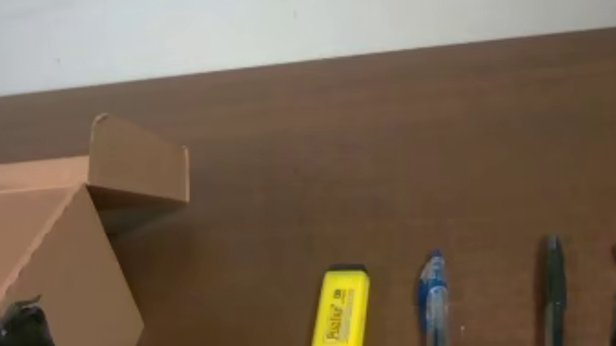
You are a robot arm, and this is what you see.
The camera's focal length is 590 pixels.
Which word wrongly describes where the yellow highlighter at (341, 315) is relative to the blue pen at (434, 288), right or left? Answer: right
Moving rightward in the image from the yellow highlighter at (341, 315), is the gripper heading away from or toward the blue pen at (434, 288)? Answer: toward
